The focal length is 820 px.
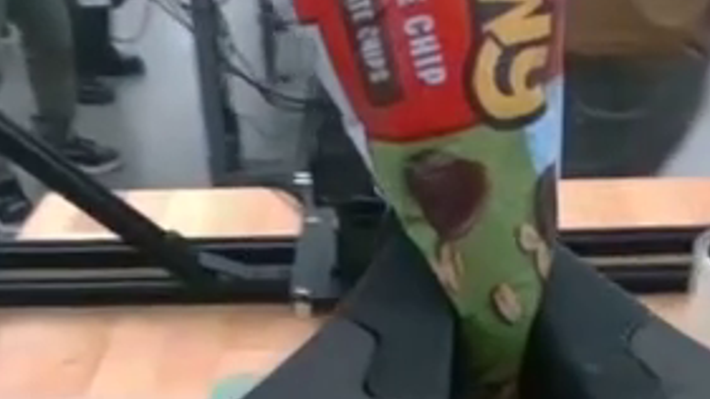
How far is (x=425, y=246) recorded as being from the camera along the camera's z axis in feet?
0.272

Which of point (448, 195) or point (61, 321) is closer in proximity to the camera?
point (448, 195)

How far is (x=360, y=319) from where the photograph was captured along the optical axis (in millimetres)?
76

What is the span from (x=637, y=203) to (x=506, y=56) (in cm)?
78.2

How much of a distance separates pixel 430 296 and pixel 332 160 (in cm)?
56.2

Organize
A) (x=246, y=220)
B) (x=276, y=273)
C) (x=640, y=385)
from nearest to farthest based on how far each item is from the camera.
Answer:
(x=640, y=385) < (x=276, y=273) < (x=246, y=220)

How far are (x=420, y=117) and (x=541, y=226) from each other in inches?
0.66

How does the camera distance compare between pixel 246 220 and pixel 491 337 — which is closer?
pixel 491 337

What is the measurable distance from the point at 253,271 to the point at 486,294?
2.135 ft

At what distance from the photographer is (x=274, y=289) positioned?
71.6cm

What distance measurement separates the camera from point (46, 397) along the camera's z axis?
63.7 cm

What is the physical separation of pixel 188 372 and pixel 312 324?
10.6 centimetres

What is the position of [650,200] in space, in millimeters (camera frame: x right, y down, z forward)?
(297, 1, 806)

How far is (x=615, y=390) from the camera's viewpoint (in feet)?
0.214

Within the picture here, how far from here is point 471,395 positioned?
86 mm

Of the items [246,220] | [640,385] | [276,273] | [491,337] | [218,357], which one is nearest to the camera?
[640,385]

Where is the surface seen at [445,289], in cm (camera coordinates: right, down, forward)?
(0.9, 0.9, 8.3)

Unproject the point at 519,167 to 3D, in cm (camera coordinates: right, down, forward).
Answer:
(1.6, -0.3, 7.8)

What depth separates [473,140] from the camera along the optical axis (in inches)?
3.06

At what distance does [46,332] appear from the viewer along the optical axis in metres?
0.704

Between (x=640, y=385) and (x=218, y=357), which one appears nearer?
(x=640, y=385)

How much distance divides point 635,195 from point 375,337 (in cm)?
79.8

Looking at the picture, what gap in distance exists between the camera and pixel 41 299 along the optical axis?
0.731 meters
